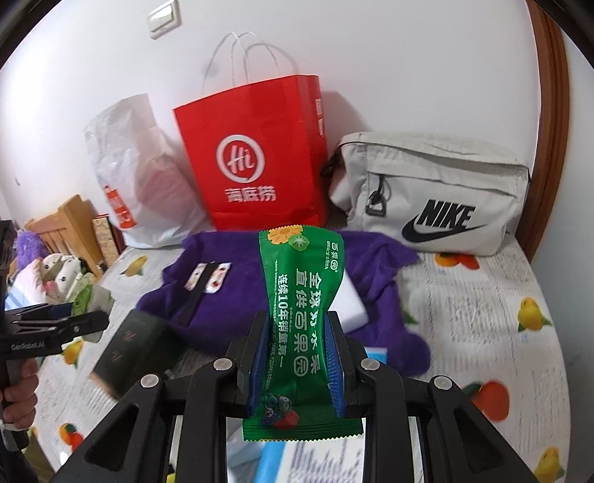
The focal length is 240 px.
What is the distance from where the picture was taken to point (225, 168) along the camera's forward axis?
387 mm

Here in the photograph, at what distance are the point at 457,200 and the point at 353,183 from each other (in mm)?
163

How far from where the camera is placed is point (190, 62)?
1.235 feet

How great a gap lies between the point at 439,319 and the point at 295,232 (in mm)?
242

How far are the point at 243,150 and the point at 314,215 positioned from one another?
15.7 centimetres

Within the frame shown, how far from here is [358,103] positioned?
0.38m

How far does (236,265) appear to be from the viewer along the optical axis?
39.1 centimetres

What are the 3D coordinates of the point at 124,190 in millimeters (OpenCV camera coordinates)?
(-319, -100, 361)

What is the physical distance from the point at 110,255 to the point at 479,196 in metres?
1.13

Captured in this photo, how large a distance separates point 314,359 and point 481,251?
0.37 meters

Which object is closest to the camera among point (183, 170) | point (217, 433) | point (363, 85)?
point (217, 433)

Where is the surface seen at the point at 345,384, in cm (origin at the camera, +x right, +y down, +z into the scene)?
(1.5, 4.5, 6.6)

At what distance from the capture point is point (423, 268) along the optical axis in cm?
33.6

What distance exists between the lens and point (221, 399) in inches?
2.33

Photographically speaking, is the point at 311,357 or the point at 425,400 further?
the point at 311,357

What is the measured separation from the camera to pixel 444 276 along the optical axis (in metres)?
0.32

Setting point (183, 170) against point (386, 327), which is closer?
point (386, 327)

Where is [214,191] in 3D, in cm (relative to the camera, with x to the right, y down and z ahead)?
(-15.2, -9.4, 42.7)

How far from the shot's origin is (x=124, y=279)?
16.48 inches

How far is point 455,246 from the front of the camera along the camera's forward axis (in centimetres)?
32.7

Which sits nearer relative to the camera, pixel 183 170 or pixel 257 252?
pixel 257 252

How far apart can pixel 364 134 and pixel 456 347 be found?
31.1 cm

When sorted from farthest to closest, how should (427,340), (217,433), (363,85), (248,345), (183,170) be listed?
1. (183,170)
2. (363,85)
3. (427,340)
4. (248,345)
5. (217,433)
